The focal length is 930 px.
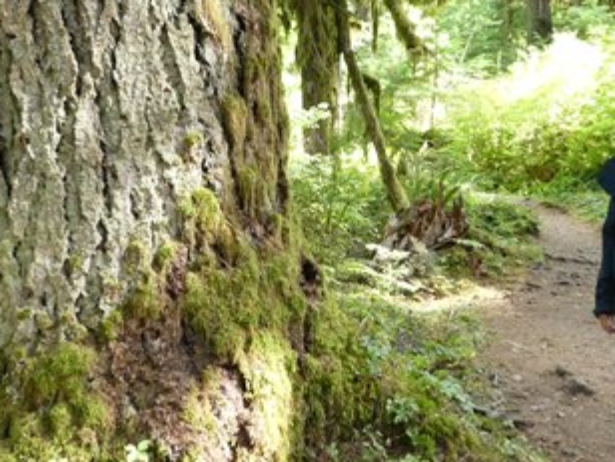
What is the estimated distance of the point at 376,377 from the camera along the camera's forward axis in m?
4.30

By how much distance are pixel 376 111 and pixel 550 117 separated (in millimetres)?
9845

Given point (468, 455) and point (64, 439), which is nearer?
point (64, 439)

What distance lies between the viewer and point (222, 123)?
370 cm

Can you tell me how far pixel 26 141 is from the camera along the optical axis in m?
3.45

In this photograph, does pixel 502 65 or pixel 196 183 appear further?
pixel 502 65

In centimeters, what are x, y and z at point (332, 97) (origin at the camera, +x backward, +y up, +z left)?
(-734, 106, -21)

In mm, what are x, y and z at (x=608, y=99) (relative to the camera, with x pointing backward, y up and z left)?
(-15507, 2263, -5161)

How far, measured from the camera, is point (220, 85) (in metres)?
3.68

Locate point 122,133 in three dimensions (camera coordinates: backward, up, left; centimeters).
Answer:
(-349, 36, 67)

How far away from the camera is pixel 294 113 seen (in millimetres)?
8255

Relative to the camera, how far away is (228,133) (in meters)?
3.72

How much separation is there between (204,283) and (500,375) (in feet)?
11.4

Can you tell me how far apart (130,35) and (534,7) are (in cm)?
1962

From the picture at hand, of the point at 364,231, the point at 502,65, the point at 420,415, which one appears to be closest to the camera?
the point at 420,415

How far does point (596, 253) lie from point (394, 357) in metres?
6.88

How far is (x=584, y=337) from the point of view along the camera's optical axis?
7.89m

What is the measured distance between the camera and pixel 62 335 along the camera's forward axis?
3.50m

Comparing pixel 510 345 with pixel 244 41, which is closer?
pixel 244 41

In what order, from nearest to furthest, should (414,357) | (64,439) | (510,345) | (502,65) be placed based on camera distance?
(64,439)
(414,357)
(510,345)
(502,65)

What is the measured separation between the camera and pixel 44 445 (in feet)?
11.1

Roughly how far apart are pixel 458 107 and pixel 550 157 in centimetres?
259

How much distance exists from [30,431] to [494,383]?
3.64 metres
